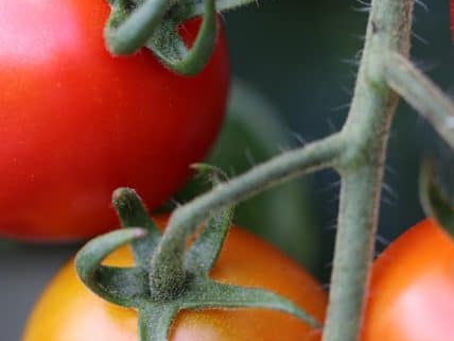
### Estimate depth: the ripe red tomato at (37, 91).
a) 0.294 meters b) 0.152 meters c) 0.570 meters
b

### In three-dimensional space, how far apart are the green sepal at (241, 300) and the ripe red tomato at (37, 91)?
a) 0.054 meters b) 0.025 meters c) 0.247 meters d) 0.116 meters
b

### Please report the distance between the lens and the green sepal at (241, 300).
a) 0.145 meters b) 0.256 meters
a

